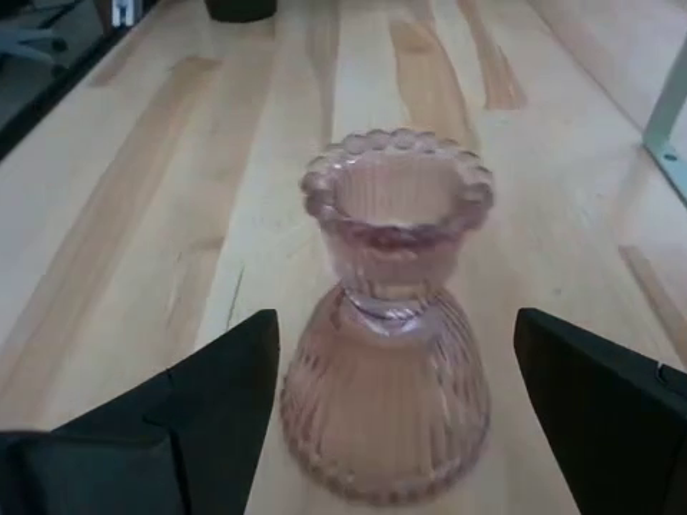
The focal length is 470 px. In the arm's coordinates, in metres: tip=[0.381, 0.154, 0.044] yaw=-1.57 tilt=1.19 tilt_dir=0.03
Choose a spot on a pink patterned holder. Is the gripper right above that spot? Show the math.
Pink patterned holder: pixel (348, 434)
Where the gripper would land: (410, 336)
Error right in the picture: about -0.019 m
Error up in the picture: about -0.002 m
Picture right, in the arm's axes = (cos(yaw), sin(yaw)) = (cos(-1.57), sin(-1.57)) = (0.001, -1.000)
Picture up, in the arm's axes = (-sin(yaw), cos(yaw)) = (1.000, 0.001)
Move = error right * picture right + error up * picture up = -0.019 * (0.001, -1.000) + (-0.002) * (1.000, 0.001) = (-0.002, 0.019) m
Goal = tip + move = (0.381, 0.154) + (-0.002, 0.019) = (0.379, 0.173) m
Distance to move = sqrt((-0.002)^2 + 0.019^2) = 0.019 m
Lined up (within 0.02 m)? 0.019 < 0.02, so yes
